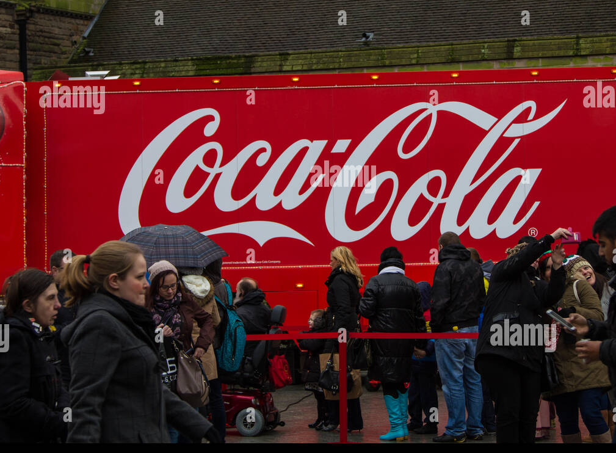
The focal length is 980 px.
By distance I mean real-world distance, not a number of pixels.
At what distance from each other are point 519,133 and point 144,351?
9.17 metres

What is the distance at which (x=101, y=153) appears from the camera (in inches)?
537

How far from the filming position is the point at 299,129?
43.5 ft

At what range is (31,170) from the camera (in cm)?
1370

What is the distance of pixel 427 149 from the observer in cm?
1308

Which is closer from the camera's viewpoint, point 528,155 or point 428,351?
point 428,351

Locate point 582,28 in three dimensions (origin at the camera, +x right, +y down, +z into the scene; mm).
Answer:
(6974, -5030, 24650)

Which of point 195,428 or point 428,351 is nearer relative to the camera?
point 195,428

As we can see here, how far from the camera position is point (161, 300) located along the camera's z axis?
308 inches

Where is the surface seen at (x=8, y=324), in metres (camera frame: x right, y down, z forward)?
(-1.68, 0.55, 5.60)

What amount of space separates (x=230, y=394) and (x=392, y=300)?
7.33 feet

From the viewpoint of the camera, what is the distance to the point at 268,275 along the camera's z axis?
13.2m

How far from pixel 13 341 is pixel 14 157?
8521mm

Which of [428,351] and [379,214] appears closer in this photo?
[428,351]

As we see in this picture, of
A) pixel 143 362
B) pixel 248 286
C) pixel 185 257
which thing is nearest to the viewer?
pixel 143 362

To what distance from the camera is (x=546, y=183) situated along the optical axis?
42.4ft

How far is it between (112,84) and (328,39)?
1414 centimetres

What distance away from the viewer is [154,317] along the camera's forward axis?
7.80m

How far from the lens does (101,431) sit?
15.2 ft

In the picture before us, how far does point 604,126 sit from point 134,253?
9401 millimetres

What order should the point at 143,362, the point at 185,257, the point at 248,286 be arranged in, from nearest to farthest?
the point at 143,362 < the point at 185,257 < the point at 248,286

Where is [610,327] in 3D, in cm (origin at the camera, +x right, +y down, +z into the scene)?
(173, 58, 560)
